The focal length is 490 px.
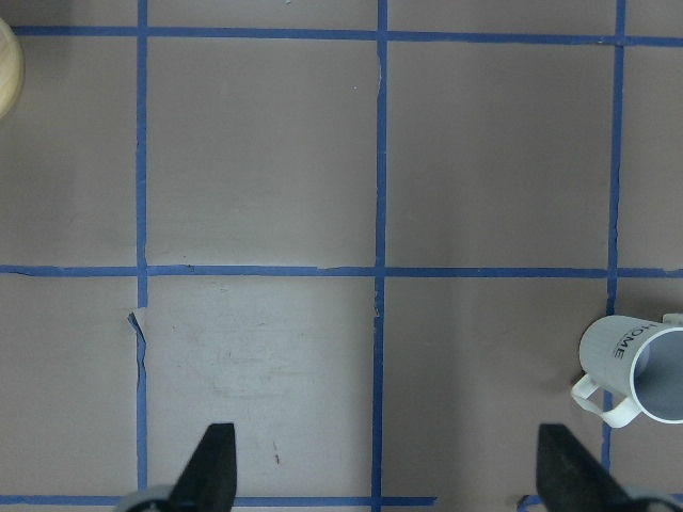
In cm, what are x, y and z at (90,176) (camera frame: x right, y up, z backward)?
(-25.5, 8.2, -49.6)

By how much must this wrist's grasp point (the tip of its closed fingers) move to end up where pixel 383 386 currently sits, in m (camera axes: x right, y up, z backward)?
(0.028, -0.075, -0.350)

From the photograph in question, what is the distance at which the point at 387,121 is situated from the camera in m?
0.50

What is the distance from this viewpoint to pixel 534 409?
0.52 meters

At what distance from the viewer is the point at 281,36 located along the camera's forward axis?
1.625ft

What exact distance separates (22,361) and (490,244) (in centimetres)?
49.1

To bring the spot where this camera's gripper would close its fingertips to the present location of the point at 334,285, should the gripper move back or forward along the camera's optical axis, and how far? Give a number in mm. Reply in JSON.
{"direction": "forward", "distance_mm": 346}

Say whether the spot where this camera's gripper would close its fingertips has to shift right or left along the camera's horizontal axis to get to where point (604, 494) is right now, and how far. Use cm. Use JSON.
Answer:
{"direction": "right", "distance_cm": 4.6}

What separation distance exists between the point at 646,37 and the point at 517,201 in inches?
8.40

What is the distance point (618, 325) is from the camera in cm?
47.4

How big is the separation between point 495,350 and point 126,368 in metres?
0.38

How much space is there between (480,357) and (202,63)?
0.41 metres

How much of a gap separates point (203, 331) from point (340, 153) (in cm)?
22.9

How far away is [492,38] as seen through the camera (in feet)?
1.65

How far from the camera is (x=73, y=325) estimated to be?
1.644ft

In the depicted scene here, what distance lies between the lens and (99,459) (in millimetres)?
506

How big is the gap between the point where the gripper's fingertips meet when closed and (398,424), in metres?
0.37

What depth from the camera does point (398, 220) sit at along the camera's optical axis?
505 millimetres

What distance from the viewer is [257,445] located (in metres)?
0.51

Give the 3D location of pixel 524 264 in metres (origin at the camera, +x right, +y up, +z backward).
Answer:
(0.185, -0.006, -0.510)

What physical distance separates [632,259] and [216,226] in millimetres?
430

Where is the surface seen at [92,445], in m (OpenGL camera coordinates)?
(-0.258, -0.192, -0.506)
